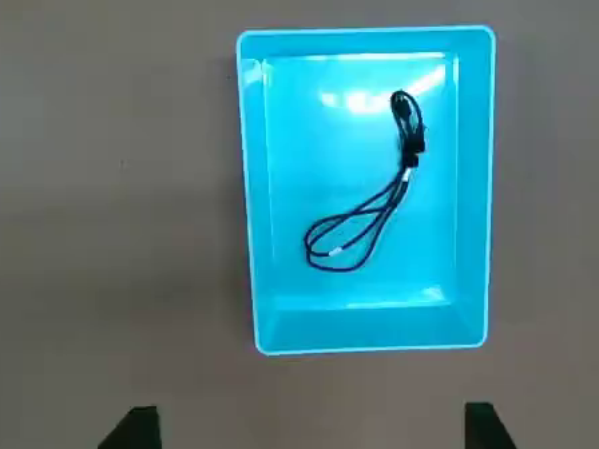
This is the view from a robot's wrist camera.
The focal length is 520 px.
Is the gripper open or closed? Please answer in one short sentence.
The gripper is open.

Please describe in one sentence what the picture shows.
The picture shows a looped black cord lying inside a rectangular tray on a plain brownish-grey surface, with two dark gripper tips visible at the bottom edge.

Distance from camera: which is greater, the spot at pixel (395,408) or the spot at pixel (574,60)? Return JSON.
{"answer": "spot at pixel (395,408)"}

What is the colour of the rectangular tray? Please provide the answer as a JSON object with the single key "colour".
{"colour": "blue"}

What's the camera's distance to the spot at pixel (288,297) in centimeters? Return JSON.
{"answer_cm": 62.9}

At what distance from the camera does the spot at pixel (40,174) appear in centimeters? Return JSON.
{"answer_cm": 61.8}

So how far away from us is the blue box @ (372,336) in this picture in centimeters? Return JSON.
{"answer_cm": 56.6}

